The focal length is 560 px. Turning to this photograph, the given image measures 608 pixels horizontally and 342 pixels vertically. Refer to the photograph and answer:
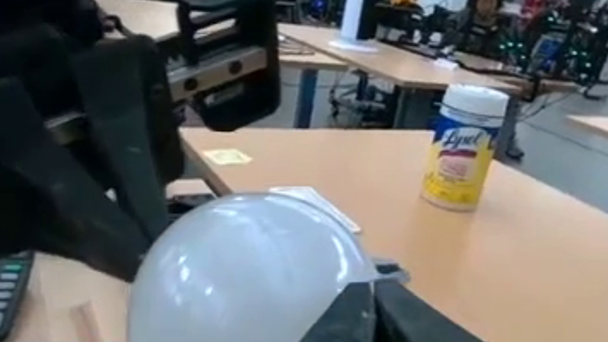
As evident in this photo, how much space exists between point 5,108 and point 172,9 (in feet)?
9.427

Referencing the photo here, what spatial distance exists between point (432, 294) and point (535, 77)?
2682mm

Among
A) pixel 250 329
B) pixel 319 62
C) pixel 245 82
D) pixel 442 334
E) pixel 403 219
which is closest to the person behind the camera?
pixel 442 334

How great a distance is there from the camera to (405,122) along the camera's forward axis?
2710mm

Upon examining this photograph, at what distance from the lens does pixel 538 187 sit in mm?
1173

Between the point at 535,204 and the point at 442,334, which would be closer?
the point at 442,334

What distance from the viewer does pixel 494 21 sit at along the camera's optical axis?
3.509 m

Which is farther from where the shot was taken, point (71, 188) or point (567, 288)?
point (567, 288)

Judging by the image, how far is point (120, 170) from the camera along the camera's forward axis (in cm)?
16.1

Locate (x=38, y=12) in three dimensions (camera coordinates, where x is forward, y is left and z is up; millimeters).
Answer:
(188, 87, 52)

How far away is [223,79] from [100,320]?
15.89 inches

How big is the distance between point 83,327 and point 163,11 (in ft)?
7.989

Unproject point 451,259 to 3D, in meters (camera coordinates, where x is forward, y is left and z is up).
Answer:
(0.787, -0.212, -0.127)

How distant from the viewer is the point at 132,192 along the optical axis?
0.157 m

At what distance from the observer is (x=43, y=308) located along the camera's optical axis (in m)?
0.545

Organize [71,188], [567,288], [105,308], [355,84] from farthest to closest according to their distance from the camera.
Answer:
[355,84], [567,288], [105,308], [71,188]

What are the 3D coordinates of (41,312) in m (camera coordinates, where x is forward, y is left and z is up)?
(0.539, 0.258, -0.139)

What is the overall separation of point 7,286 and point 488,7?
11.968 ft

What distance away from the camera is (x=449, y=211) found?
96.0 cm

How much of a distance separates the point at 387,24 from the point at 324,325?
12.196ft

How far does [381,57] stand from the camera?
2.839 meters

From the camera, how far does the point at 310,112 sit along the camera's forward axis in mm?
3467

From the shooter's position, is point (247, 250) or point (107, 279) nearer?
point (247, 250)
